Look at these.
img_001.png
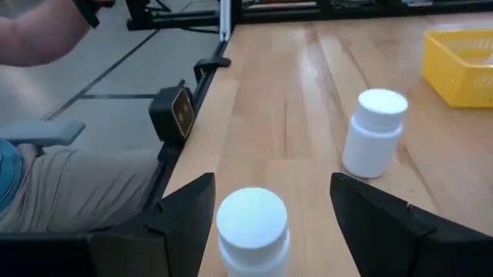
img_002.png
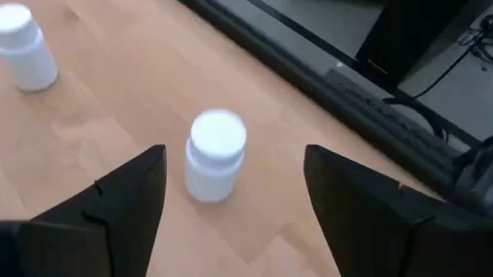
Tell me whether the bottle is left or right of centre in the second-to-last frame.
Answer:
right
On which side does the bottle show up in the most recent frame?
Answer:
left
